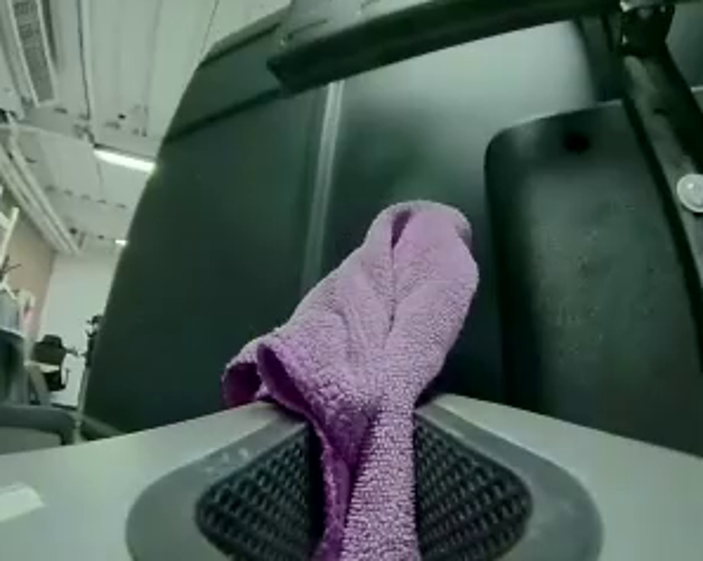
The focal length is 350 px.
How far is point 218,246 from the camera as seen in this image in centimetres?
27.0

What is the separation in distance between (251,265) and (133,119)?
3038mm

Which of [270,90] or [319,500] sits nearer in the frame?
[319,500]

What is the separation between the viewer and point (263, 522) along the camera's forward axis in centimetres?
7.9

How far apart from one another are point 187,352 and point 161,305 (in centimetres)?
5.9

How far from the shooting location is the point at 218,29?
163.2 cm

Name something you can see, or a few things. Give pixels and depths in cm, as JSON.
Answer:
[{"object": "screen", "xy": [232, 248], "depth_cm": 26.1}, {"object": "purple cloth", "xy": [383, 354], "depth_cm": 10.0}]

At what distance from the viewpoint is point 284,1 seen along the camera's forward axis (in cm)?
127.2

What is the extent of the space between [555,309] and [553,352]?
0.017m

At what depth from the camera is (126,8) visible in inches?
56.95

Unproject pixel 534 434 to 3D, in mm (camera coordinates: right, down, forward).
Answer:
(41, 37, 76)

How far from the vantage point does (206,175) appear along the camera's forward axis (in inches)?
12.22

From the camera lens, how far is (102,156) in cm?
225.0

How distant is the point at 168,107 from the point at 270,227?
2.752 metres

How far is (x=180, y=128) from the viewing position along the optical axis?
37.4 cm

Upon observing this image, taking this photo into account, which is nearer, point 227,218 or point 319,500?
point 319,500

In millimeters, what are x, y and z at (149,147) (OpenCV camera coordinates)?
(-1766, -1087, 2709)

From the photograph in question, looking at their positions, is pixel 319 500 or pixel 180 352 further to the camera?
pixel 180 352
